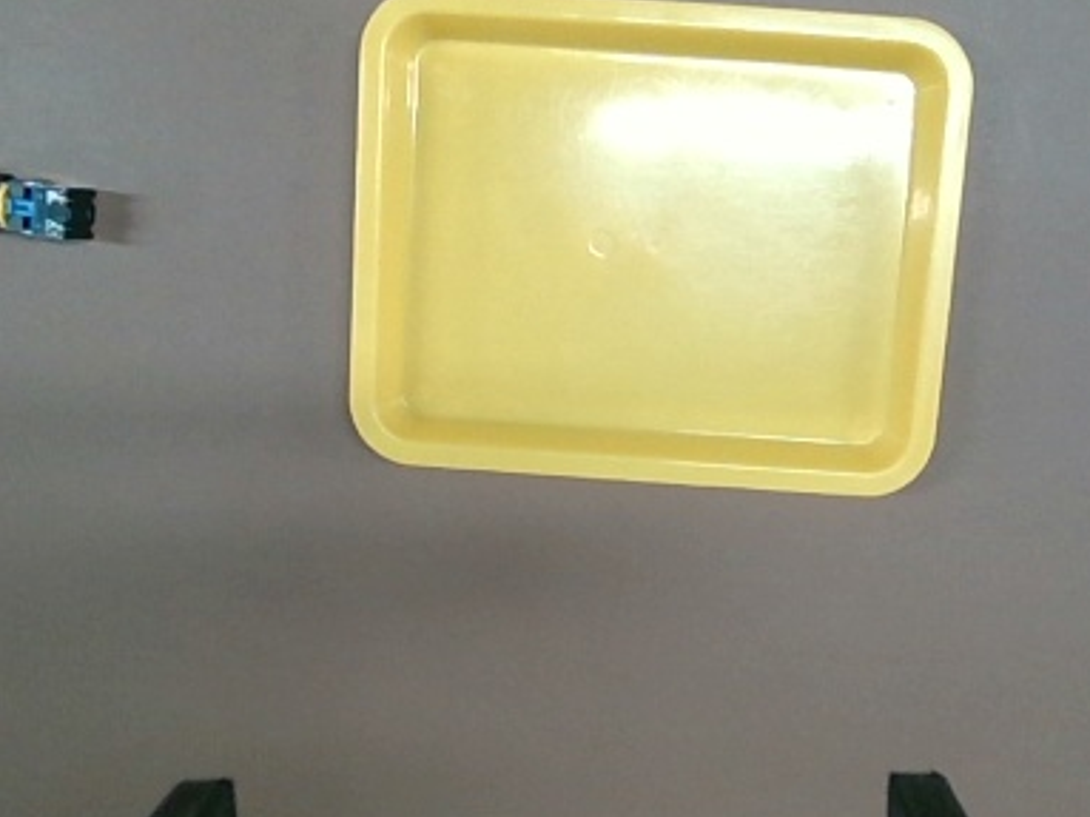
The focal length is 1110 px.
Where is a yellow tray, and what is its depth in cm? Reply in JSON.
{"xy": [653, 234], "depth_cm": 63.8}
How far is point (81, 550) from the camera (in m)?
0.675
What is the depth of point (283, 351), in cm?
65.4
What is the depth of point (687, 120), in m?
0.628
